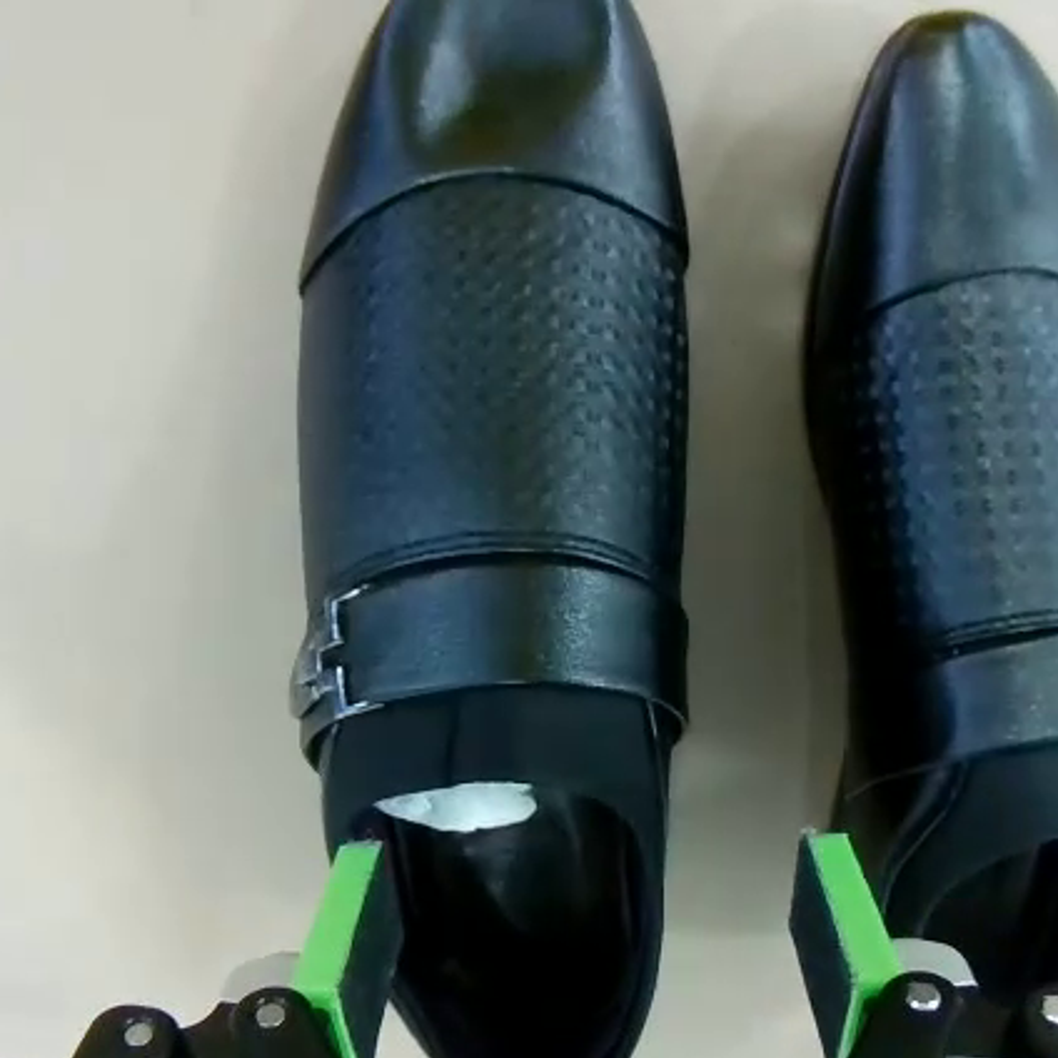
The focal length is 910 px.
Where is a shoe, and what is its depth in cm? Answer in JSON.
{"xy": [487, 687], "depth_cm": 15.0}
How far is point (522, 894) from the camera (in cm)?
16.9
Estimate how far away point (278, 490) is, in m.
0.226
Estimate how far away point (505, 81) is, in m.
0.156
